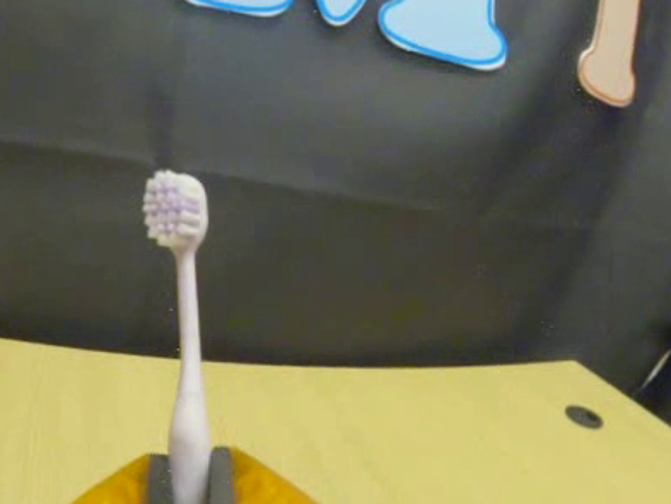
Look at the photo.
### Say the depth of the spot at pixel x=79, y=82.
Approx. 0.45 m.

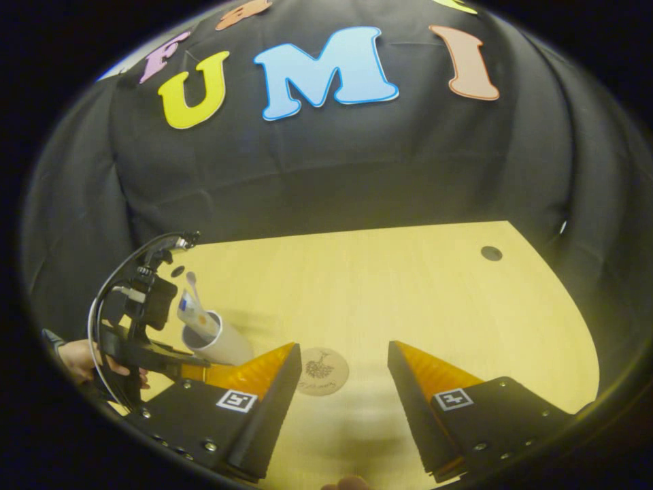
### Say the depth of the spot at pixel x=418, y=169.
Approx. 0.50 m.

